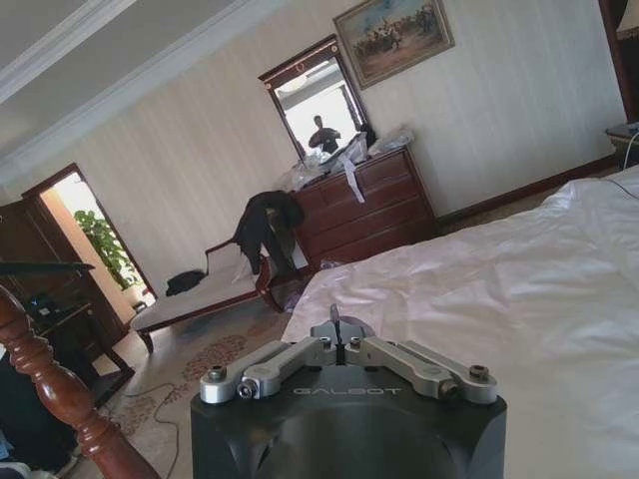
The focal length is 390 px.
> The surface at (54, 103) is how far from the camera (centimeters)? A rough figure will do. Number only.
355
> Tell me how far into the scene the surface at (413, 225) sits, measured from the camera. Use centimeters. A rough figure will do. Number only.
318
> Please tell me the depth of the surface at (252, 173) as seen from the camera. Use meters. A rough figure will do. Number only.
3.85
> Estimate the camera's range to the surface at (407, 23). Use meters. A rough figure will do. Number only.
3.09
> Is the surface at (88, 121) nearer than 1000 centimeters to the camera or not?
yes
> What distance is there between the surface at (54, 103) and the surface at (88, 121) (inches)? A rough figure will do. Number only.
21
